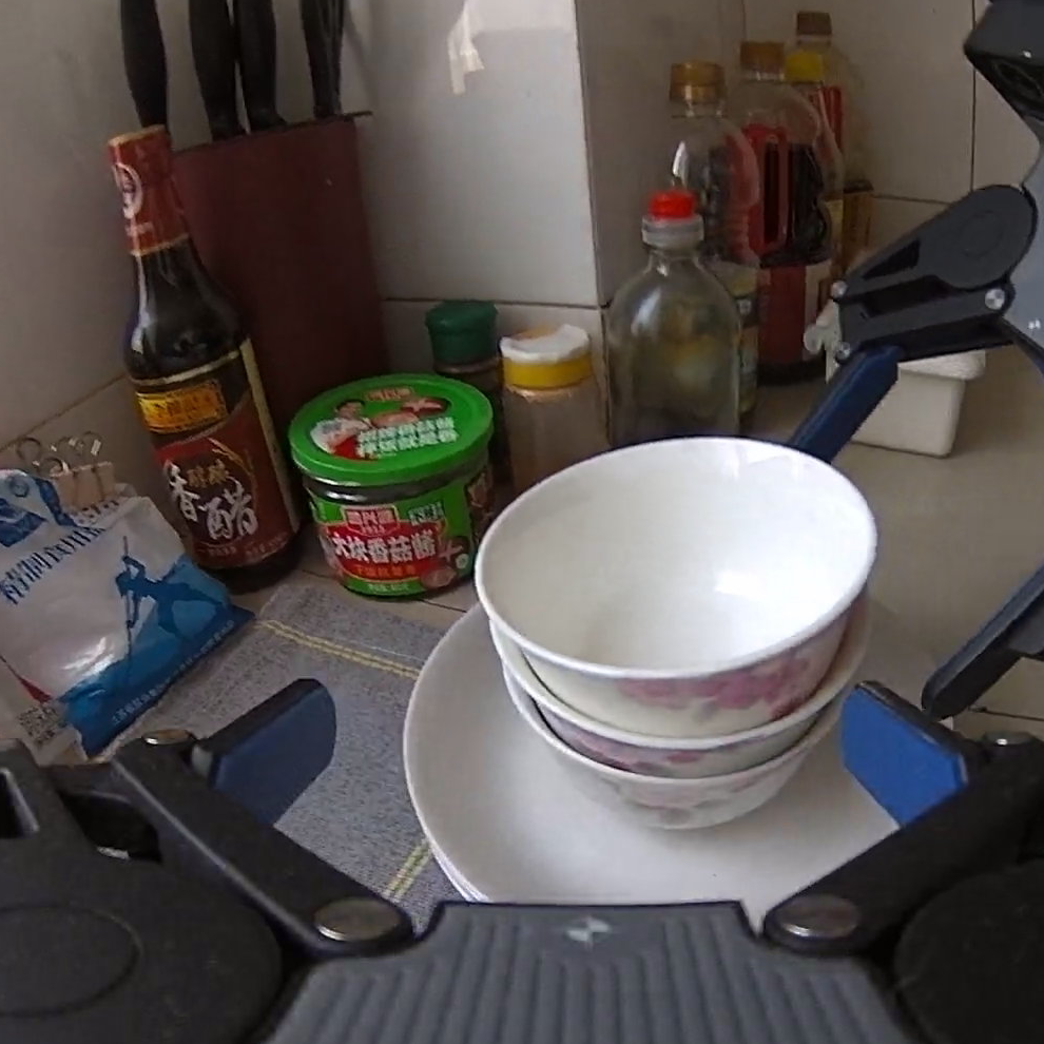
| gripper opening for the green-lidded jar at (x=391, y=488) (inches) | 3.5 |
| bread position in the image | No bread in this image. |
| salt bag pixel | (x=69, y=594) |
